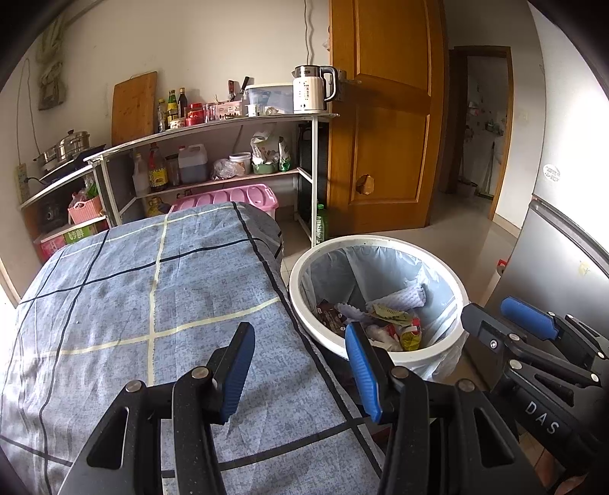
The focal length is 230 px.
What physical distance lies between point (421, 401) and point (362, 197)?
4.503 ft

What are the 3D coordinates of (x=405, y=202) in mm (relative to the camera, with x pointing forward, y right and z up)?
(1390, 683, 421)

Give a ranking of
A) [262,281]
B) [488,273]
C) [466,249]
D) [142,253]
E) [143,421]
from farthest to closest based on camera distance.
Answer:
[466,249], [488,273], [142,253], [262,281], [143,421]

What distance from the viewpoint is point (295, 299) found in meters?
0.262

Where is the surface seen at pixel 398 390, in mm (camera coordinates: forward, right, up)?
(67, 33, -42)

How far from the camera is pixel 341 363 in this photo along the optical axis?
0.731 ft

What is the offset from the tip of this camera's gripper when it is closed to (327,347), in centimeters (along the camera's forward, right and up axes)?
(9.1, 2.6, -4.5)

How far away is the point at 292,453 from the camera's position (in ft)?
0.427

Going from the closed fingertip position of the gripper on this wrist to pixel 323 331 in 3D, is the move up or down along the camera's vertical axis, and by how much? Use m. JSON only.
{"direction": "down", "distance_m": 0.029}

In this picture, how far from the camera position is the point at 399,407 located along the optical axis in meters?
0.061

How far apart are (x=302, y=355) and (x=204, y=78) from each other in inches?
58.68

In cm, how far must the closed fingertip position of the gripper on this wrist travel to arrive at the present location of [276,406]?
8.8

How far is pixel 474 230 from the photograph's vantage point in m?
1.615

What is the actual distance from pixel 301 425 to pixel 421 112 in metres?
1.547

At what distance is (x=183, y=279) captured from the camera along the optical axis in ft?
0.961

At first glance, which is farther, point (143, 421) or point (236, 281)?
point (236, 281)

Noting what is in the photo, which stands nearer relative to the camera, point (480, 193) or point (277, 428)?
point (277, 428)

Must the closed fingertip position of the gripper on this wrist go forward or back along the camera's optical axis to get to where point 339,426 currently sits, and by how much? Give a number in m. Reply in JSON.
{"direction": "forward", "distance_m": 0.020}

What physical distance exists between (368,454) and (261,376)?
4.40 inches

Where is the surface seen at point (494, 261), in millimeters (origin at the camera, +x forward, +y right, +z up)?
(1243, 1361, 37)

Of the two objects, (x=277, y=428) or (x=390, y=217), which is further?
(x=390, y=217)

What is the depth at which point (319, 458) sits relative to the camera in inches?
5.00

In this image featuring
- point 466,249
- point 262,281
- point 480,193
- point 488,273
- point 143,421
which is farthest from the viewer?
point 480,193

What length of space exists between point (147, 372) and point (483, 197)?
375.4 centimetres

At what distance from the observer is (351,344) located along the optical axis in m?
0.106

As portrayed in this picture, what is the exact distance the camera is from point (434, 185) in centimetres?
136.8

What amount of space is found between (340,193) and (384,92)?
0.658m
